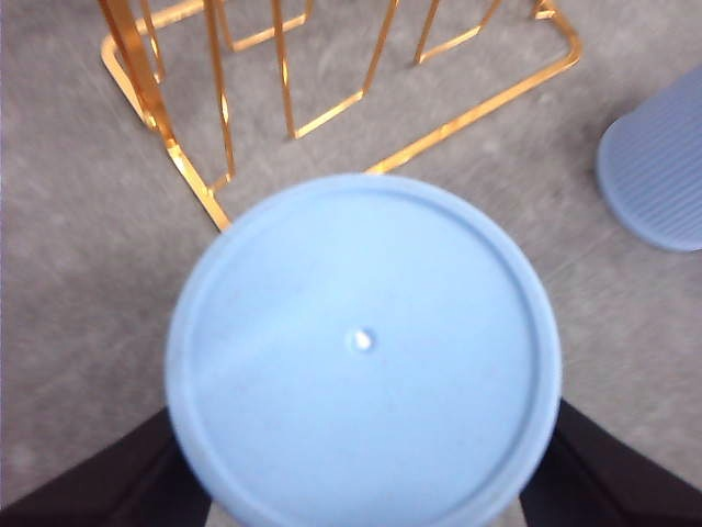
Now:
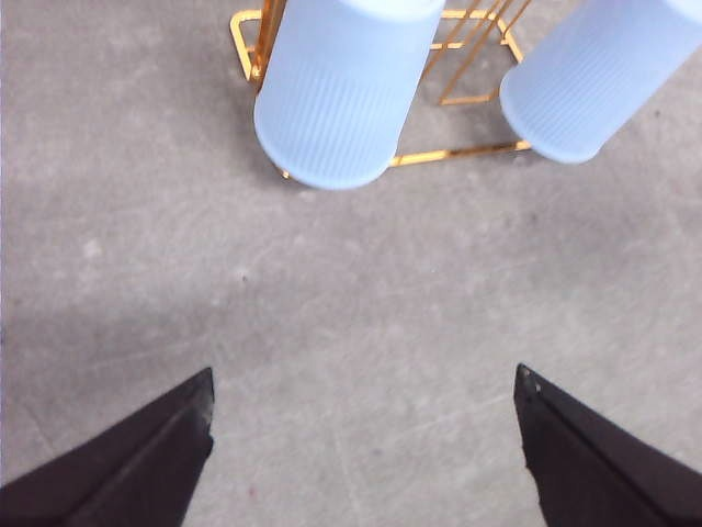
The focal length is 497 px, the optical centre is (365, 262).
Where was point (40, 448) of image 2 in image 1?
out of view
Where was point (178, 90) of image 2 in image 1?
[63, 185]
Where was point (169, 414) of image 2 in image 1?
on the gripper
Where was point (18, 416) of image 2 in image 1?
out of view
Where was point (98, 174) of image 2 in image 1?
out of view
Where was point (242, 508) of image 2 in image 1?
out of view
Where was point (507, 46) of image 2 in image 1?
out of view
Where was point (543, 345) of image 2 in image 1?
[656, 351]
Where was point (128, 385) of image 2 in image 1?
out of view
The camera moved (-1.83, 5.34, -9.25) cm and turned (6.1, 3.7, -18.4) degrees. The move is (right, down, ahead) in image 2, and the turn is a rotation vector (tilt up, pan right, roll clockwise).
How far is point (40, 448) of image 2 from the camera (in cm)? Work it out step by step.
Match in image 1: out of view, so can't triangulate
Depth ≈ 22.9 cm
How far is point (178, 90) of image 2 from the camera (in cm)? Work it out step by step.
Match in image 1: (63, 185)
Lens distortion: small
Corrected for the turn = (63, 185) rotated by (-6.1, -3.7, 18.4) degrees = (58, 138)
Parallax in x = 58 − 178 = -120 px
Pixels from centre = 58 − 365 = -307 px
Depth = (focal length × move right − pixels from centre × move ahead) / parallax = (497 × (-1.83) − (-307) × (-9.25)) / (-120) = (-909.51 − 2839.75) / (-120) = -3749.26 / (-120) = 31.2 cm
